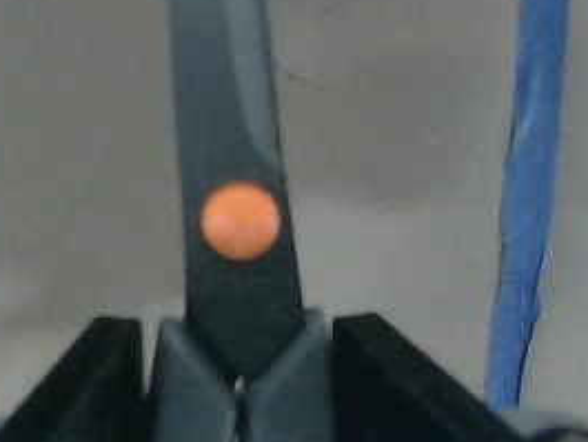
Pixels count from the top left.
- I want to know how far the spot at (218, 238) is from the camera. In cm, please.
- Roughly 13.9cm from the viewpoint.
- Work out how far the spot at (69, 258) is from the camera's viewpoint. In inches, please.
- Looks like 8.9in.
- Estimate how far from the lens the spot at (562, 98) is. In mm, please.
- Estimated at 227mm.
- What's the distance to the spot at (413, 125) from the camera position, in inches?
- It's about 8.9in away.
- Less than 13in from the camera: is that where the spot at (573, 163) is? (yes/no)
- yes
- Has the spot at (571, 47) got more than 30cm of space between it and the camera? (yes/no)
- no
